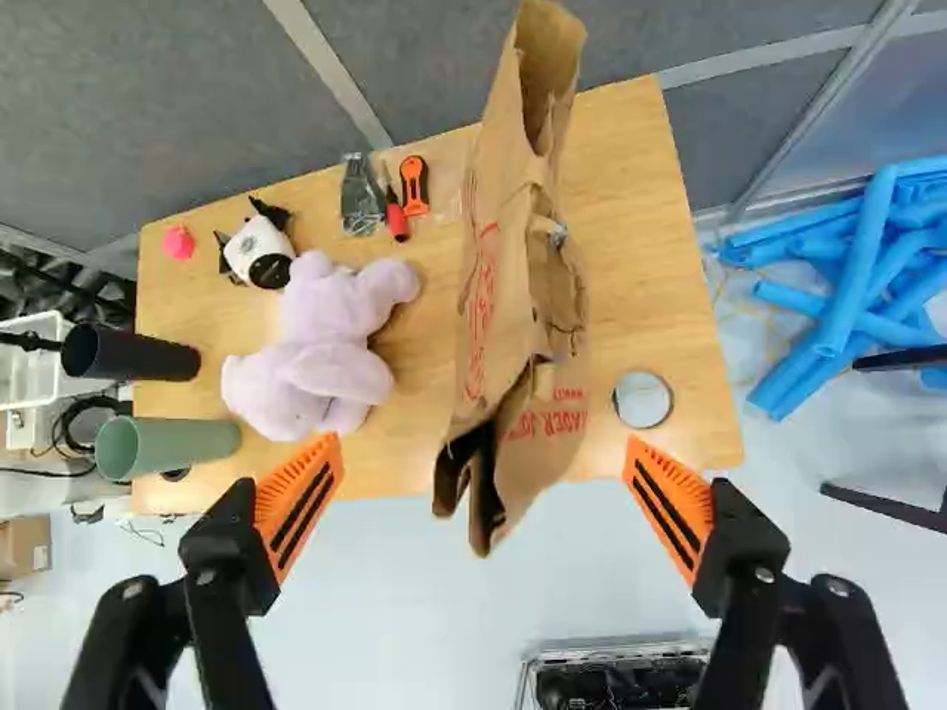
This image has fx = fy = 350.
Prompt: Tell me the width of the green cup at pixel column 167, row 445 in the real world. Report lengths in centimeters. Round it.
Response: About 8 cm, judging by the image.

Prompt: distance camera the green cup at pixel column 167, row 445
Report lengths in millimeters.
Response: 505 mm.

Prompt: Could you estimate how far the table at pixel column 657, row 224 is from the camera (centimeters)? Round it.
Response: It's roughly 52 cm from the lens.

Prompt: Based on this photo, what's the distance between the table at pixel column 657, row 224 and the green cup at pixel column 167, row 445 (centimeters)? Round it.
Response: About 78 cm apart.

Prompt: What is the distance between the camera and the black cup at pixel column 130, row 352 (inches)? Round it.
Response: Around 22 in.

